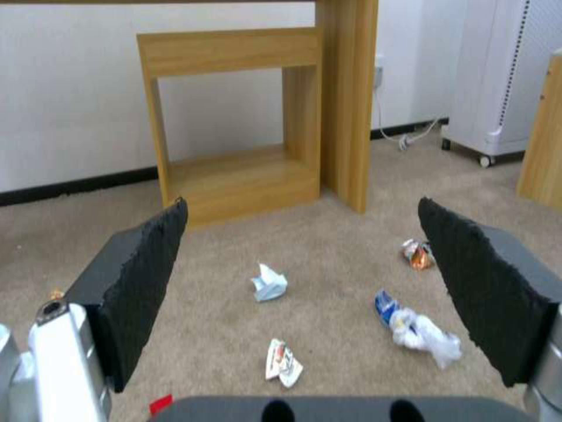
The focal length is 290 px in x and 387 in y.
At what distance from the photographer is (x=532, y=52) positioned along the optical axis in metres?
1.154

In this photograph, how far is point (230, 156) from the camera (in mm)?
1279

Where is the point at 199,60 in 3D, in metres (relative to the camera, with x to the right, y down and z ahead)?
(-0.253, -0.344, 0.855)

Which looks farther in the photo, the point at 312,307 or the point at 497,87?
the point at 497,87

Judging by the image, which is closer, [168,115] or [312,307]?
[312,307]

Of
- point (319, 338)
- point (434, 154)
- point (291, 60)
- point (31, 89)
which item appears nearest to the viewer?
point (319, 338)

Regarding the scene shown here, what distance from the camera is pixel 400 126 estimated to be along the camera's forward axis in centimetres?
174.8

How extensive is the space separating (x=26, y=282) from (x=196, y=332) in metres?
0.561

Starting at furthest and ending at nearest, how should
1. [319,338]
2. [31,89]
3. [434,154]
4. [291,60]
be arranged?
1. [434,154]
2. [31,89]
3. [291,60]
4. [319,338]

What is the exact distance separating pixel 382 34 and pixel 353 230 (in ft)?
3.403

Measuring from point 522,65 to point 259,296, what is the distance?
130.0 centimetres

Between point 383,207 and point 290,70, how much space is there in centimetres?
56.8

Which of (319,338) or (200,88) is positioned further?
(200,88)

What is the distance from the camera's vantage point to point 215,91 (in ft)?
4.382

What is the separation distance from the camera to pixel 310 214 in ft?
3.382

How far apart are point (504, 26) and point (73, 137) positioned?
1850 mm

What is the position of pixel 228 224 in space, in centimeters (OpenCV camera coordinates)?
(-19.3, 3.7, 99.3)

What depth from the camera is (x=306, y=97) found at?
107.1cm

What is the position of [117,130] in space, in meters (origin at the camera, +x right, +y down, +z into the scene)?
(-0.742, -0.268, 1.255)

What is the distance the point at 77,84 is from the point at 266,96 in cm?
81.7

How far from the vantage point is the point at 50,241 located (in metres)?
0.955

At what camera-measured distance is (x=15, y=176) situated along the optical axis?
1172mm

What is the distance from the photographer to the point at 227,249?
879 millimetres
